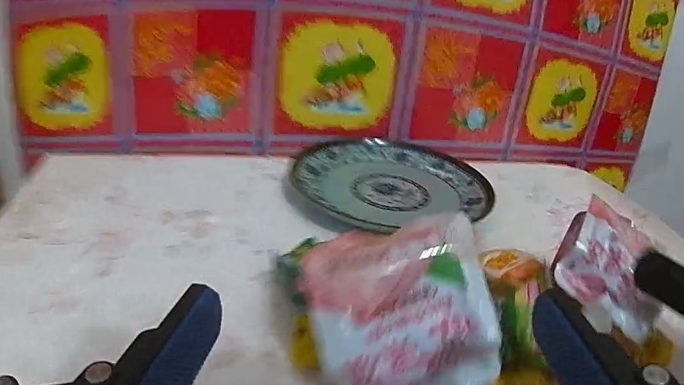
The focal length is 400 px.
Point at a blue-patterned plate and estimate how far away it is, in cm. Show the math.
Pixel: (370, 183)
Edge pixels: (290, 169), (493, 206)
Size in the image = sqrt((493 - 290)**2 + (206 - 169)**2) = 206 px
Physical size ~ 17.3 cm
Depth = focal length * physical size / size in the image = 400 * 17.3 / 206 = 33.6 cm
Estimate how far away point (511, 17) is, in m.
0.408
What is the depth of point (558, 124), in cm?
49.6
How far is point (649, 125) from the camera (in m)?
0.556
